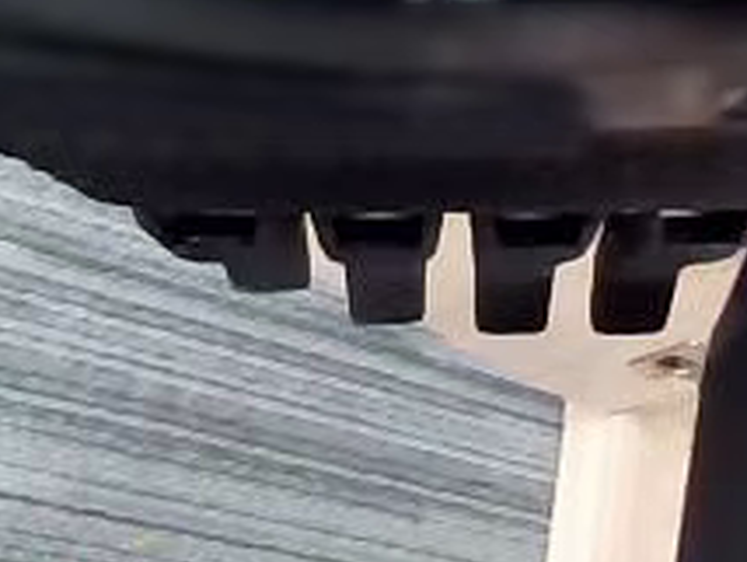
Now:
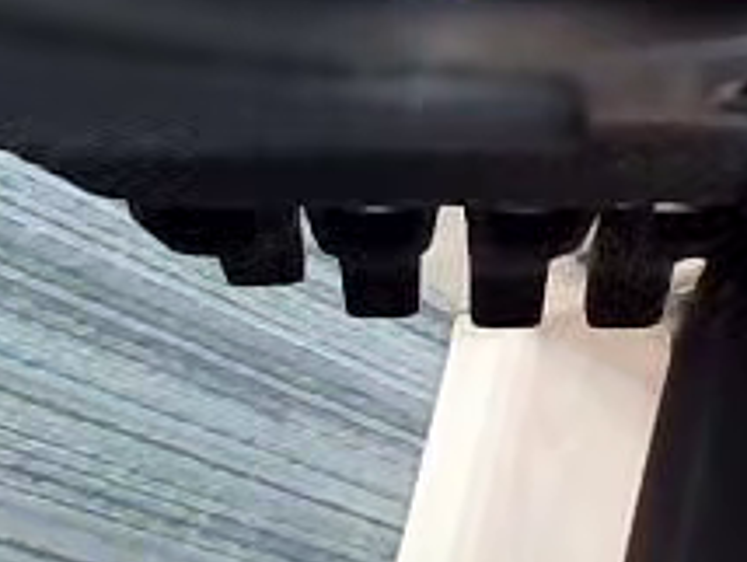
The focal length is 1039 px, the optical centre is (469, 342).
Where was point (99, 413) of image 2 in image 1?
[260, 538]
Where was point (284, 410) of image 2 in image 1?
[419, 510]
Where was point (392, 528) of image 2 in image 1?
out of view
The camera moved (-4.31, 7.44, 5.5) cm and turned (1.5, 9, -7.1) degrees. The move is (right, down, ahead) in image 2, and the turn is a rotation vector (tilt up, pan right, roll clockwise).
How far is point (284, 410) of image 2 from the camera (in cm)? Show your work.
In image 1: (419, 510)
Lens distortion: small
Without the rotation = (419, 510) rotated by (-1.5, -9, 7.1) degrees = (230, 524)
Disparity in y = 524 - 410 = 114 px
Pixels from centre = 524 - 342 = 182 px
Depth = (focal length × move down - pixels from centre × move ahead) / disparity = (1039 × 7.44 - 182 × 5.5) / 114 = (7730.16 - 1001) / 114 = 6729.16 / 114 = 59.0 cm
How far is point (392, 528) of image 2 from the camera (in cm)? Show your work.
In image 1: out of view, so can't triangulate
Estimated depth ≈ 62.0 cm
